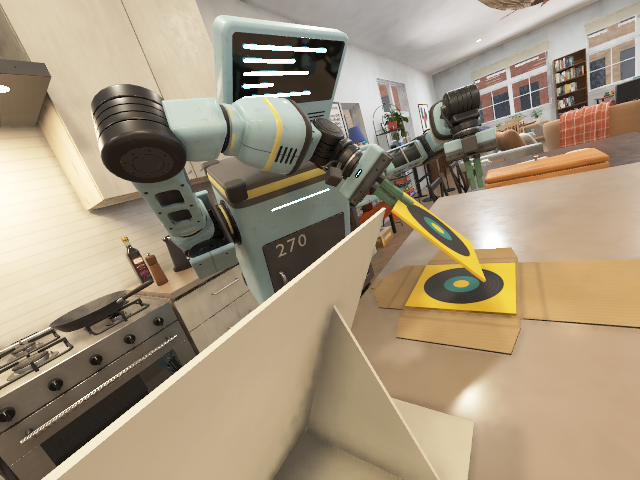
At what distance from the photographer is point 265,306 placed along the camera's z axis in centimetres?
13.1

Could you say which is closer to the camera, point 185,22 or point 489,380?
point 489,380

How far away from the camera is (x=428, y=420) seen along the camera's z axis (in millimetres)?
314

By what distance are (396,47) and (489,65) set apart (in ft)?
15.16

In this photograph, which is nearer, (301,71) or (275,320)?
(275,320)

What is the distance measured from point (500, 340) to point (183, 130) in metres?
0.54

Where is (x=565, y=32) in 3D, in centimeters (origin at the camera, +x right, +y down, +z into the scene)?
(630.7, -533.1, 674.5)

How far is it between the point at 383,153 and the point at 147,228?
5.700 feet

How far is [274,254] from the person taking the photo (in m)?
0.70

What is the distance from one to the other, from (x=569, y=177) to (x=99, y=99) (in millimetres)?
1401

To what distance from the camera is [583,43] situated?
6655 millimetres

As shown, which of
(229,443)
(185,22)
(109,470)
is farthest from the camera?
(185,22)

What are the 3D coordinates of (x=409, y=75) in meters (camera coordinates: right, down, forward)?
(2.260, -4.154, 6.630)

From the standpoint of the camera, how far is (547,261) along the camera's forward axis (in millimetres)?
543

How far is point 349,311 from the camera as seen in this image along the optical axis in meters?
0.30

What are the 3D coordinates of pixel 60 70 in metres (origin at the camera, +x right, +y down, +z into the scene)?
(-1.158, -0.756, 1.172)

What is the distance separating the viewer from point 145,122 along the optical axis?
31.6cm

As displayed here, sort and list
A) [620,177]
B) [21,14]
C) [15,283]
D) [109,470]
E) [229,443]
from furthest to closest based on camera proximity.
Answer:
[15,283] > [21,14] > [620,177] > [229,443] > [109,470]

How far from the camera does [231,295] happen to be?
145.8 cm

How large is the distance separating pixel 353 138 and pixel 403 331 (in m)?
3.53

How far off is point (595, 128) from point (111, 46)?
13.630 ft

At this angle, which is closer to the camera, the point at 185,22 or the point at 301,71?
the point at 301,71

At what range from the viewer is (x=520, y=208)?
2.823 ft
